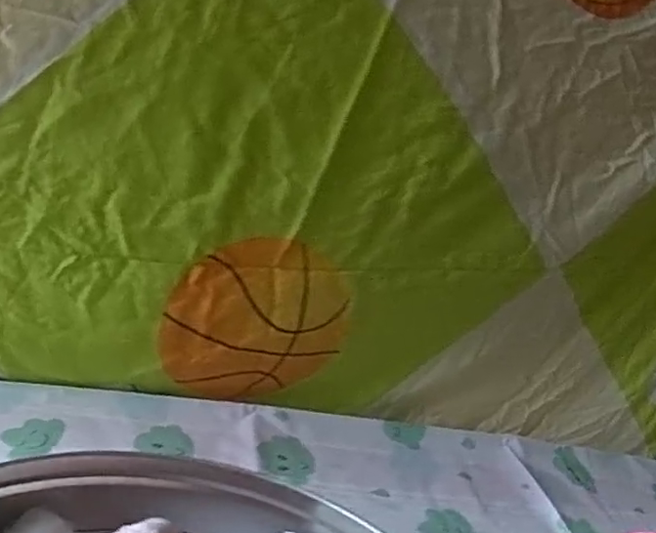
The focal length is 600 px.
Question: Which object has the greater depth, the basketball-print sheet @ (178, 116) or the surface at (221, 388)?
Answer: the surface at (221, 388)

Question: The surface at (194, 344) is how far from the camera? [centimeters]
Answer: approx. 45.2 centimeters

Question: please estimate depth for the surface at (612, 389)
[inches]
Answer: approx. 22.6 inches

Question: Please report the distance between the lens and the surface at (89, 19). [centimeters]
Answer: approx. 37.3 centimeters

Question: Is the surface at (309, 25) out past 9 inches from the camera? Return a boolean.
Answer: true

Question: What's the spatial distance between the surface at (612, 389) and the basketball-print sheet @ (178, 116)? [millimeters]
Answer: approx. 485 millimeters

